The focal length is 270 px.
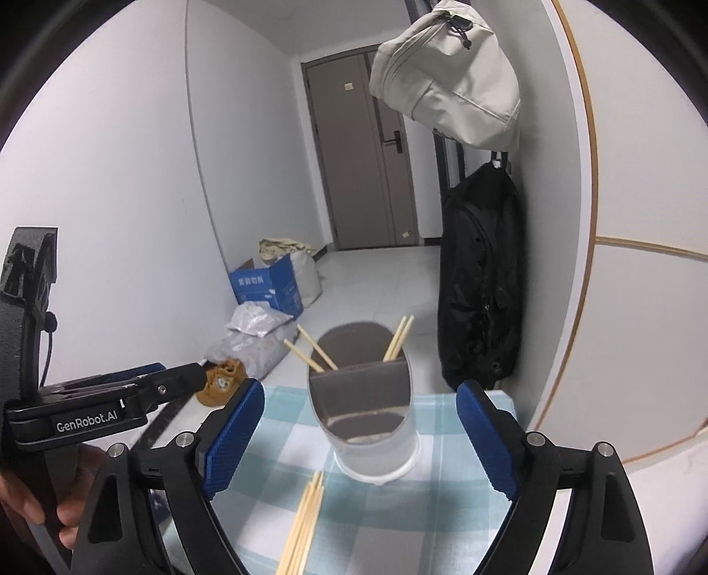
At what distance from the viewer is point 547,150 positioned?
9.64 inches

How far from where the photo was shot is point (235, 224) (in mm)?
1425

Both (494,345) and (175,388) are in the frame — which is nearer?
(175,388)

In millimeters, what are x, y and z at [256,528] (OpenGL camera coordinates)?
(-132, -276, -237)

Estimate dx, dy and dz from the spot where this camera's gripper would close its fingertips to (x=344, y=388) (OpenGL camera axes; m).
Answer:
(-0.021, -0.053, -0.163)

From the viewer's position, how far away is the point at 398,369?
28.3 cm

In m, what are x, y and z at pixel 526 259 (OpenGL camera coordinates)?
(0.288, 0.083, -0.412)

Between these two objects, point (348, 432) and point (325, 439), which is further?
point (325, 439)

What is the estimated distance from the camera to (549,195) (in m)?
0.273

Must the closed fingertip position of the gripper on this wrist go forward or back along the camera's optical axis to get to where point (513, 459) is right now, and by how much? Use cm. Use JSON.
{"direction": "back", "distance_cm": 6.7}

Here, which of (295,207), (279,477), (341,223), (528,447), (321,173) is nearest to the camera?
(528,447)

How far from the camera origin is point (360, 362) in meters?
0.314

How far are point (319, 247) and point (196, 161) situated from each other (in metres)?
1.571

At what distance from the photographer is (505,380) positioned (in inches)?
22.15

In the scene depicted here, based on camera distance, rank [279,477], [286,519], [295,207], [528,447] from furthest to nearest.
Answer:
[295,207] → [279,477] → [286,519] → [528,447]

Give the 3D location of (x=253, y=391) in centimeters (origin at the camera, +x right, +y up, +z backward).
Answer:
(-4.3, -3.4, -10.0)

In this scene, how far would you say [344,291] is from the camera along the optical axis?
72.08 inches

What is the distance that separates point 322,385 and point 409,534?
203 mm

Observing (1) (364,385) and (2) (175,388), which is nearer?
(2) (175,388)

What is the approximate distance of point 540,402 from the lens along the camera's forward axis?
0.331 meters

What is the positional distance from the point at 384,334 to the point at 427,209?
227.2 cm

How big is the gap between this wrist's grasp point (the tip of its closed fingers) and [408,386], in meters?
0.157

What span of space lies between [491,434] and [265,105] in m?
2.286

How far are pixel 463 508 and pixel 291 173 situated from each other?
2.341 meters

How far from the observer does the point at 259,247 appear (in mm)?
1598

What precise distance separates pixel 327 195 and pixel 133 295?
201.8 cm

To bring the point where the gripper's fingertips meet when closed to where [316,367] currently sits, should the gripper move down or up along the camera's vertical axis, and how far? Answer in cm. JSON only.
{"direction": "down", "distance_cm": 3.0}
